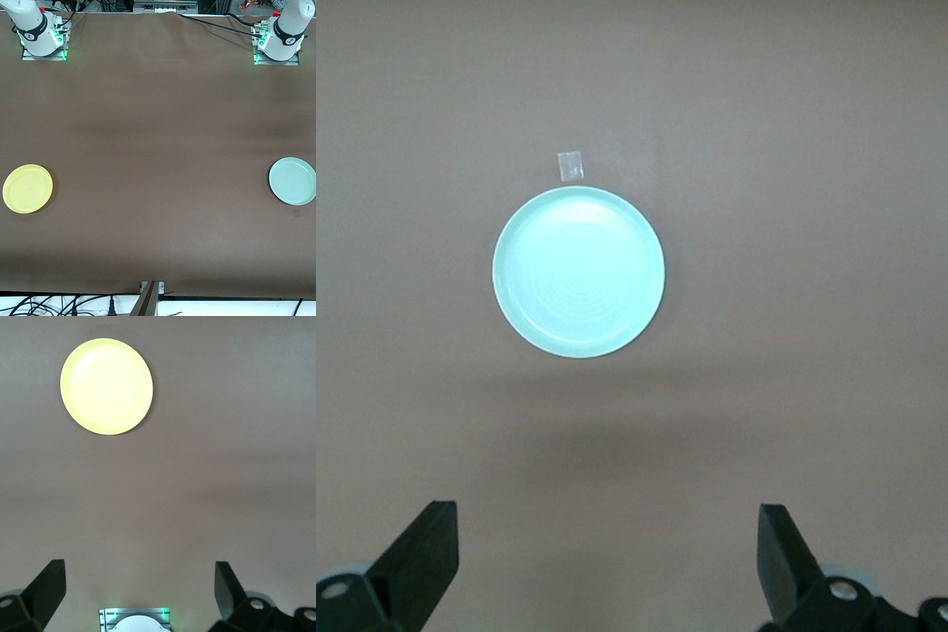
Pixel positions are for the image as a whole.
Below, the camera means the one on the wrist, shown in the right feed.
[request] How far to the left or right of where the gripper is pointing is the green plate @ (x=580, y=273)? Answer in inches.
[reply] 2.2 left
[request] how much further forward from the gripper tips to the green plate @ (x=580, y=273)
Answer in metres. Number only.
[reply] 0.409
